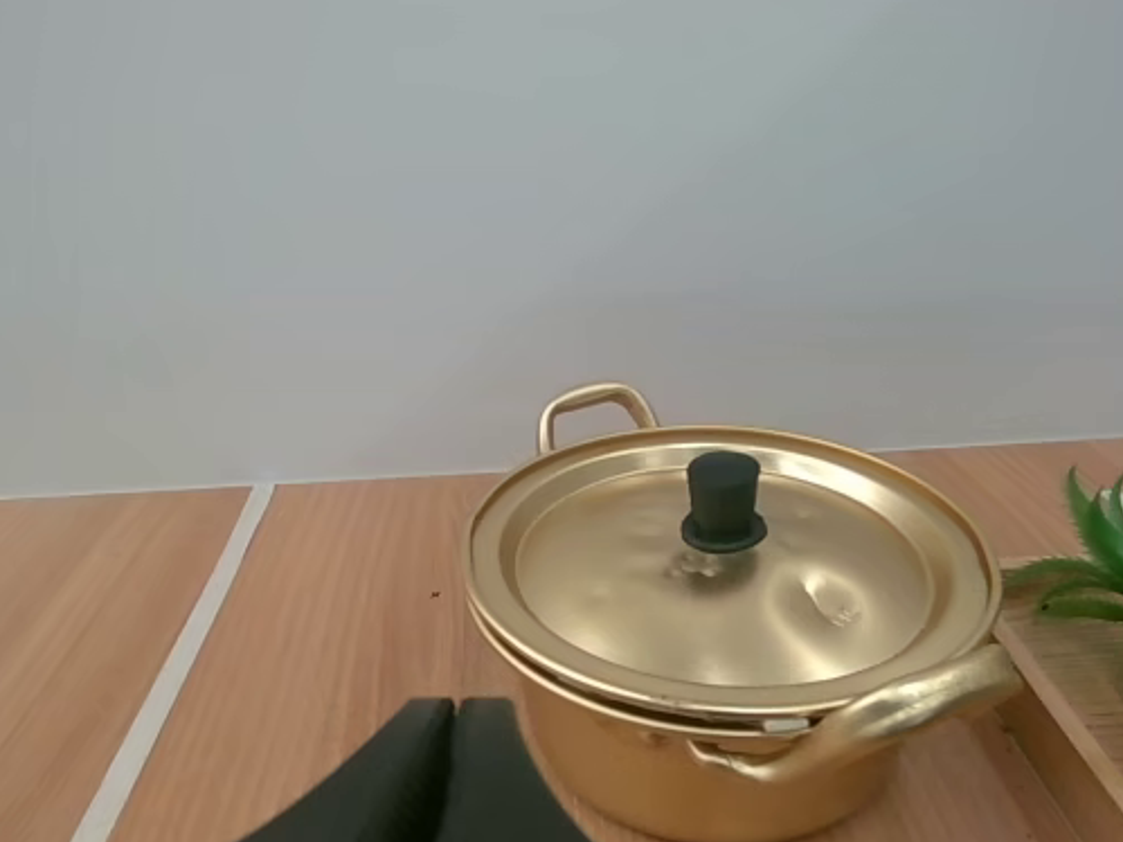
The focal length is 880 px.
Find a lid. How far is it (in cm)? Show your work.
Pixel: (624, 566)
Edge pixels: (466, 567), (997, 580)
Size in the image = sqrt((997 - 466)^2 + (580 - 567)^2) = 531 px
True size ≈ 16.3 cm
Distance = focal length * true size / size in the image = 880 * 16.3 / 531 = 27.0 cm
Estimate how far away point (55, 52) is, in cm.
38.3
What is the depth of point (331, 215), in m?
0.424
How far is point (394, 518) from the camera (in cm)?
45.8
